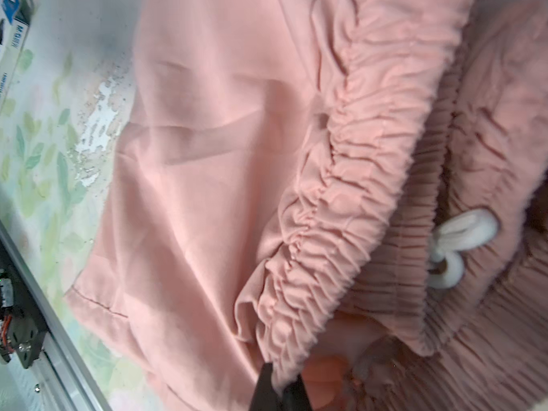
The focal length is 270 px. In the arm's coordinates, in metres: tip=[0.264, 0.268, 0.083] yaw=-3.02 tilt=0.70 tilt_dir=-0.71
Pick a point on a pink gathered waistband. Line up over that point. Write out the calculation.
Pink gathered waistband: at (322, 219)
Going straight down, the gripper lands at: (336, 314)
Offset right in the image ≈ 0.019 m (measured parallel to the ground, though from here the point appears left of the landing spot)
Offset up in the image ≈ 0.050 m
Image right, in the arm's axes = (cos(yaw), sin(yaw)) = (cos(-3.02), sin(-3.02)) = (-0.993, -0.121)
Image up, in the arm's axes = (-sin(yaw), cos(yaw)) = (0.121, -0.993)
Move = offset right * image right + offset up * image up = 0.019 * (-0.993, -0.121) + 0.050 * (0.121, -0.993) = (-0.013, -0.052) m
Target = tip + move = (0.264, 0.268) + (-0.013, -0.052) = (0.251, 0.216) m
Length of the move = sqrt((-0.013)^2 + (-0.052)^2) = 0.054 m
Lined up to begin with (within 0.02 m)? 0.054 >= 0.02, so no
